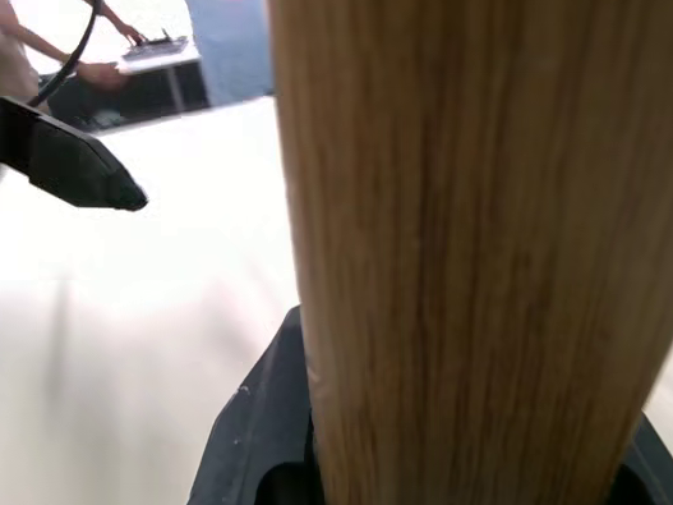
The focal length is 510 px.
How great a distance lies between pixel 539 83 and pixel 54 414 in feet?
1.00

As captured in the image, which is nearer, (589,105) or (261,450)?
(589,105)

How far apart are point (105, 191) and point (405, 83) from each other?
0.20 m

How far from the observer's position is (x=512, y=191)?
40 mm

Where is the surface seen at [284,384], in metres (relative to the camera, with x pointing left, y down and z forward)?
(0.007, 0.018, 0.067)

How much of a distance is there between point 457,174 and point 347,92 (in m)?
0.01

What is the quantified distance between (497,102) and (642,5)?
0.01 metres

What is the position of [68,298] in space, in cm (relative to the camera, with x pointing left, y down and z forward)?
(19.8, 3.4, 37.9)

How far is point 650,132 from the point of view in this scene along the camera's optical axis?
37 millimetres

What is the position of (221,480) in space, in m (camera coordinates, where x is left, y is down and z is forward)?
(0.013, 0.026, 0.057)

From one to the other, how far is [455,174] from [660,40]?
17 millimetres

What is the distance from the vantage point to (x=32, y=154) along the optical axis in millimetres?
219

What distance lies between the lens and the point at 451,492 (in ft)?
0.18

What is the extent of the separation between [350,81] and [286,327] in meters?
0.05

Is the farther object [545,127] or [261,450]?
[261,450]

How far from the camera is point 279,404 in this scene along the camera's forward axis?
0.06 m

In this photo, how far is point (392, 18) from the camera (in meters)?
0.04

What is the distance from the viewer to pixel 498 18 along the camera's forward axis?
3.5 centimetres

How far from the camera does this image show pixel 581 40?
0.04 meters

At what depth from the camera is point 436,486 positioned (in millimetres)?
55
